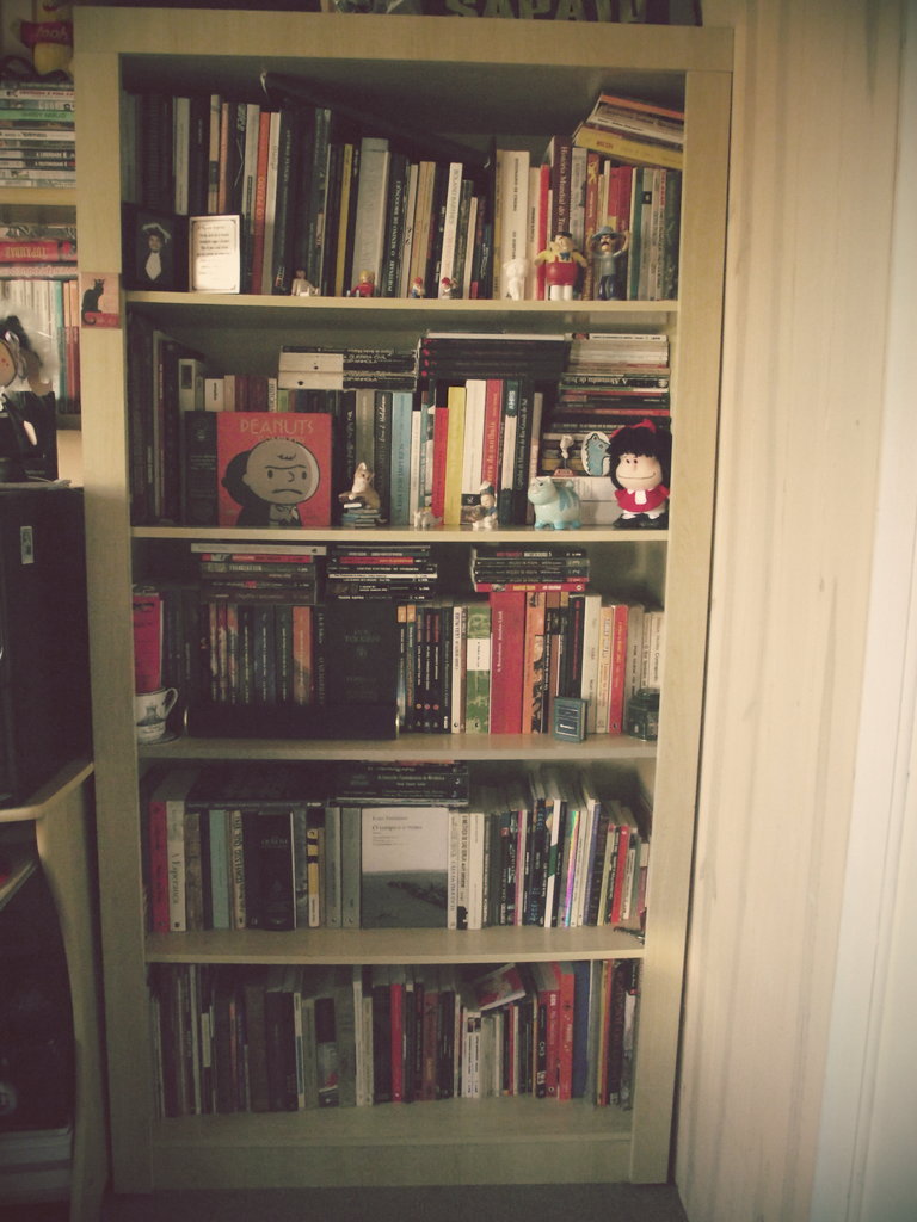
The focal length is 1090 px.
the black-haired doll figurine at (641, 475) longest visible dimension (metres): 0.17
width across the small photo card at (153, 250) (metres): 0.09
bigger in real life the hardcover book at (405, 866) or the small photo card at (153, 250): hardcover book
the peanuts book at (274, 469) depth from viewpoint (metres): 1.70
